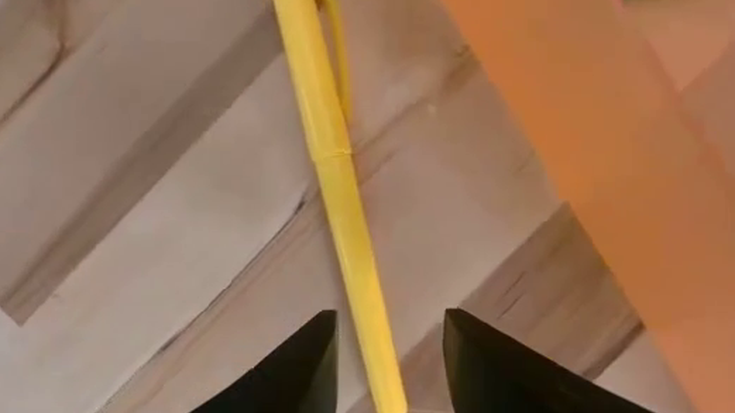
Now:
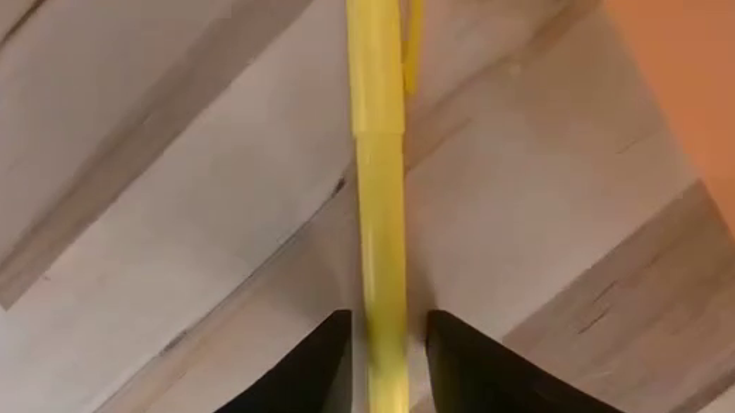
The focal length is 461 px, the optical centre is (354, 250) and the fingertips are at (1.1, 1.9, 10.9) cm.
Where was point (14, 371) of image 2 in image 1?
[26, 378]
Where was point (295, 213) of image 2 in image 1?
[266, 229]
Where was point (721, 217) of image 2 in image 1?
[584, 231]
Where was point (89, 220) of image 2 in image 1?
[93, 244]
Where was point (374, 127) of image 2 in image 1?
[328, 152]
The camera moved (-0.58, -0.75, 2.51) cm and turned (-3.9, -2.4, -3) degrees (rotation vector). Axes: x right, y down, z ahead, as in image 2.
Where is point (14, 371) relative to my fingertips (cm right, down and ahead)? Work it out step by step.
Match in image 1: (26, 378)
Lens distortion: small
Corrected for the turn = (26, 378) rotated by (3.9, 2.4, 3) degrees = (54, 326)
Shift in y = 326 − 371 = -45 px
Pixels from centre = 326 − 250 = 76 px
Depth = (focal length × move down − pixels from centre × move ahead) ÷ shift = (461 × (-0.75) − 76 × 2.51) ÷ (-45) = (-345.75 − 190.76) ÷ (-45) = -536.51 ÷ (-45) = 11.9 cm
Right of the camera = (x − centre x) × depth ÷ focal length = (14 − 354) × 11.9 ÷ 461 = -8.8 cm
Down from the camera = (y − centre y) × depth ÷ focal length = (371 − 250) × 11.9 ÷ 461 = 3.1 cm
From the fingertips = (right, down, depth) − fingertips = (-8.8, 3.1, 11.9) − (1.1, 1.9, 10.9) = (-9.9, 1.2, 1.0) cm
Is that point where the fingertips would close? no
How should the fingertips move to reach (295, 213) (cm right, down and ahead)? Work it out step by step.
Match in image 1: (266, 229)
Lens distortion: small
Corrected for the turn = (266, 229) rotated by (3.9, 2.4, 3) degrees = (287, 194)
Shift in y = 194 − 213 = -19 px
Pixels from centre = 194 − 250 = -56 px
Depth = (focal length × move down − pixels from centre × move ahead) ÷ shift = (461 × (-0.75) − (-56) × 2.51) ÷ (-19) = (-345.75 − (-140.56)) ÷ (-19) = -205.19 ÷ (-19) = 10.8 cm
Right of the camera = (x − centre x) × depth ÷ focal length = (295 − 354) × 10.8 ÷ 461 = -1.4 cm
Down from the camera = (y − centre y) × depth ÷ focal length = (213 − 250) × 10.8 ÷ 461 = -0.9 cm
From the fingertips = (right, down, depth) − fingertips = (-1.4, -0.9, 10.8) − (1.1, 1.9, 10.9) = (-2.5, -2.8, -0.1) cm
Is that point where the fingertips would close? no
